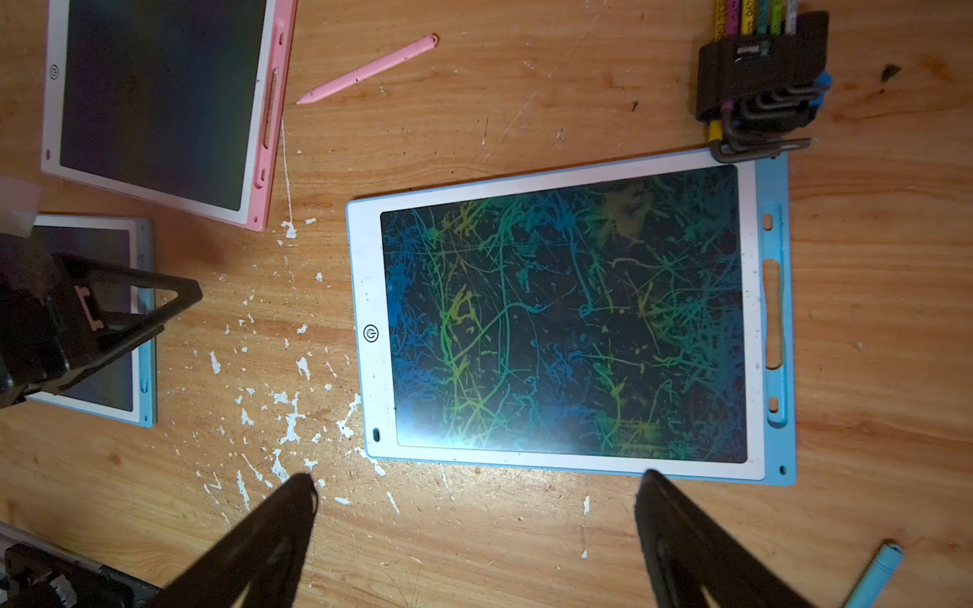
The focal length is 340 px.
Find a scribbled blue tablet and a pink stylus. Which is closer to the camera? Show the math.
Scribbled blue tablet: at (564, 316), depth ≈ 22.8 cm
Pink stylus: at (369, 68), depth ≈ 25.6 cm
Compare the depths: 22.8 < 25.6
Closer to the camera: scribbled blue tablet
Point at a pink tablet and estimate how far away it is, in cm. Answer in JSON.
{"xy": [157, 100], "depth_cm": 31.2}
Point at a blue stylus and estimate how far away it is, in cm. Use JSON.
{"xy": [874, 578], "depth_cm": 19.2}
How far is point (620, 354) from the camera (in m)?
0.220
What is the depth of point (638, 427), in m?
0.219
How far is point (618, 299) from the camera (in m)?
0.218
